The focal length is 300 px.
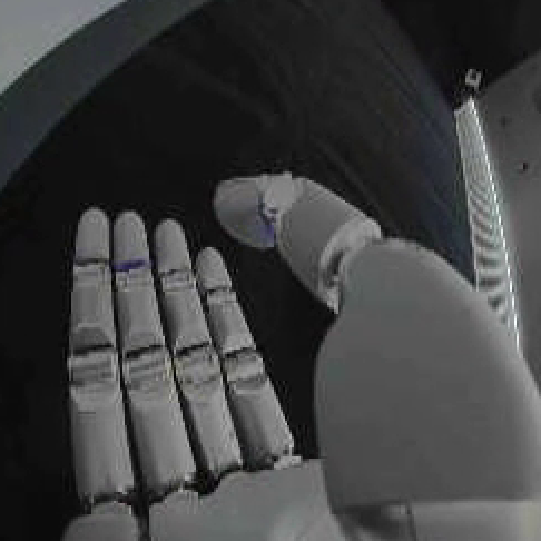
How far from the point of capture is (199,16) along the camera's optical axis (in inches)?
32.93

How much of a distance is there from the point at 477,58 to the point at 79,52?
3128mm

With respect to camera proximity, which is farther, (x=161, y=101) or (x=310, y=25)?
(x=310, y=25)

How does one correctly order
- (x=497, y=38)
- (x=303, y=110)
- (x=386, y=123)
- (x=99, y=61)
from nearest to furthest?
(x=99, y=61)
(x=303, y=110)
(x=386, y=123)
(x=497, y=38)

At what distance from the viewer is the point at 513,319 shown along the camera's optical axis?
3.992 ft

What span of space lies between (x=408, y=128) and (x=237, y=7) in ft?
3.446

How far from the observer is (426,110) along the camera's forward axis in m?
1.801

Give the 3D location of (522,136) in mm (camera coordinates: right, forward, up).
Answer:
(1812, 1629, 825)

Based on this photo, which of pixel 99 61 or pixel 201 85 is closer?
pixel 99 61

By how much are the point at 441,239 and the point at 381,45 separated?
1114 mm

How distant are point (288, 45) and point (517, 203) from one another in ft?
5.289

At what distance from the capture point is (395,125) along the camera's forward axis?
54.73 inches

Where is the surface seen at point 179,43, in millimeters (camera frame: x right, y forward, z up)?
(-272, 763, 525)

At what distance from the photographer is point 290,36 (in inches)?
42.87

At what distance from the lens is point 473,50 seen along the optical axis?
2.066m

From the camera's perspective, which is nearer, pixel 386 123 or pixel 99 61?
pixel 99 61

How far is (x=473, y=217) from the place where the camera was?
1690 mm

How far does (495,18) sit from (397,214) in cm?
218.0

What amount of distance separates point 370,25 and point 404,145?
846 millimetres

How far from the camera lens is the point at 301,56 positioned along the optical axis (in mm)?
1085

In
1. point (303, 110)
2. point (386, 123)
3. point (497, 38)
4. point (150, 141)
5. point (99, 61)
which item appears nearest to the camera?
point (99, 61)

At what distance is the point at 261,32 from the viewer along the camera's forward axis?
0.989 metres

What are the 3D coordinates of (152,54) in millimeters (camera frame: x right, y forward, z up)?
(-323, 702, 463)
